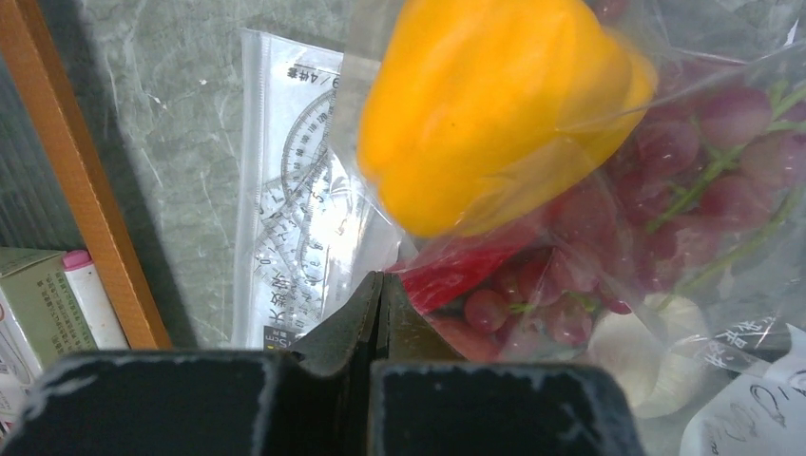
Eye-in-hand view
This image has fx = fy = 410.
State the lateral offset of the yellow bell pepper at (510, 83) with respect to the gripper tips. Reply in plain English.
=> Roughly 3.1 centimetres to the right for the yellow bell pepper.
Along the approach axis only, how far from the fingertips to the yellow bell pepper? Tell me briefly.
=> 0.6 centimetres forward.
